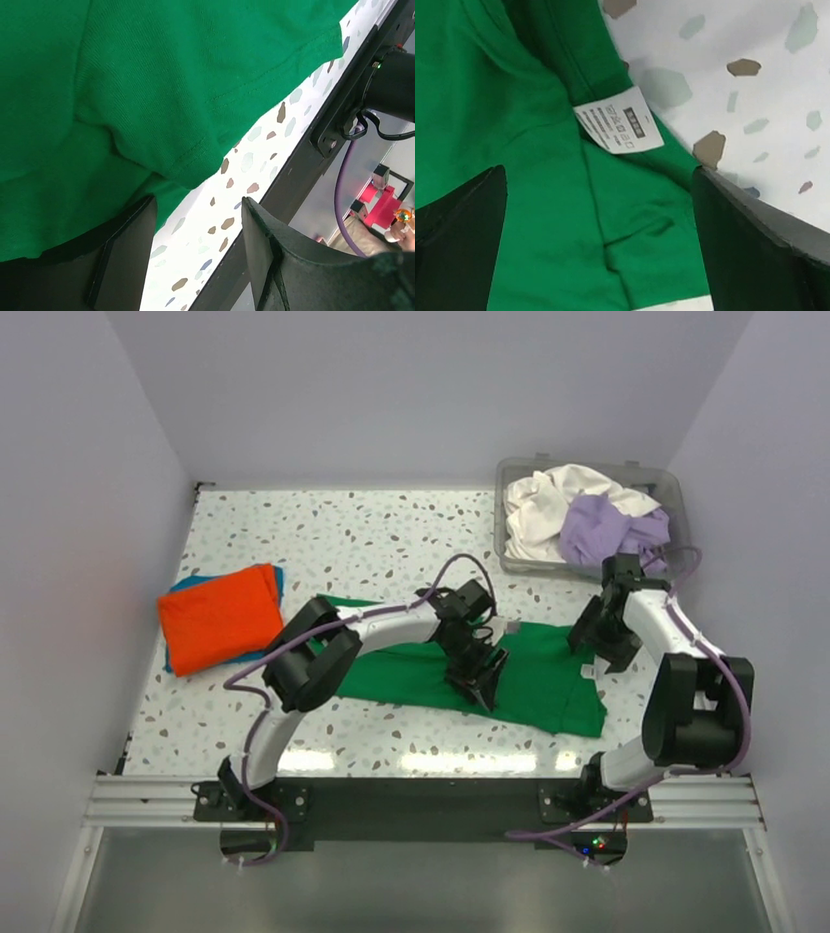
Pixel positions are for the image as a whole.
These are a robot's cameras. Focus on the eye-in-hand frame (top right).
For my lab report, what is the width of the white label near (618, 119)?
Answer: Probably around 2.9 centimetres.
